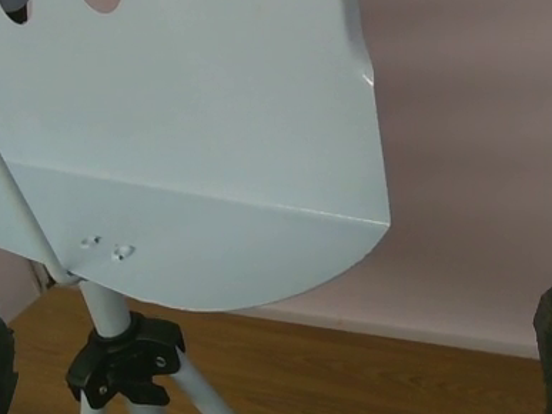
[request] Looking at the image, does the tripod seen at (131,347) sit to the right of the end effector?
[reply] No.
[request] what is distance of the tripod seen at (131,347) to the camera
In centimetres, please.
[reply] 29.6
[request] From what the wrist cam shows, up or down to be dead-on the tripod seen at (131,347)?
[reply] down
